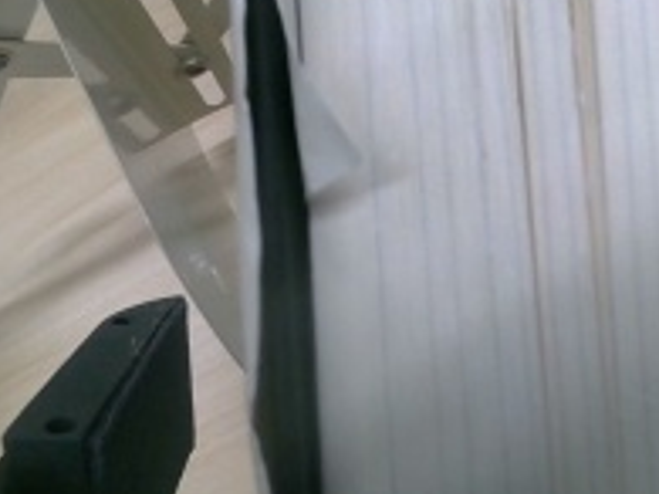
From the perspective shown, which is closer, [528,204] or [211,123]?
[528,204]

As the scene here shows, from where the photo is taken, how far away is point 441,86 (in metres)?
0.07

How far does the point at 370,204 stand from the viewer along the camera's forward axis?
0.217 ft

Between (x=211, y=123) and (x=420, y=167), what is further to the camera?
(x=211, y=123)

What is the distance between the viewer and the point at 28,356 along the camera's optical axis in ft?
0.86

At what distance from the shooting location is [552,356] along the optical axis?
6.3 cm

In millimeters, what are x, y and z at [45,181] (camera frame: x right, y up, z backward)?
(-105, 24, -274)

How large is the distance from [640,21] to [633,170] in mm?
13

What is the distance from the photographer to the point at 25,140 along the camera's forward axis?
0.28 metres

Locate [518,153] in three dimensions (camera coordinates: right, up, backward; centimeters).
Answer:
(1.7, 0.8, -6.5)

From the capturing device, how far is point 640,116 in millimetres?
65

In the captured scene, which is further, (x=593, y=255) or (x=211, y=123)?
(x=211, y=123)

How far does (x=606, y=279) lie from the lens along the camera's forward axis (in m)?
0.06

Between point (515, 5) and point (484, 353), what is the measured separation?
0.102ft

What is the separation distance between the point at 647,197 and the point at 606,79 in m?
0.01

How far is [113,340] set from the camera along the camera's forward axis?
0.309ft

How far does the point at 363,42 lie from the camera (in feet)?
0.22

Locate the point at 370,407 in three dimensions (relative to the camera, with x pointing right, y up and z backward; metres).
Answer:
(0.004, -0.014, -0.064)

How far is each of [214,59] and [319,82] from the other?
0.16m

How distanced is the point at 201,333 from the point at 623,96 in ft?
0.71
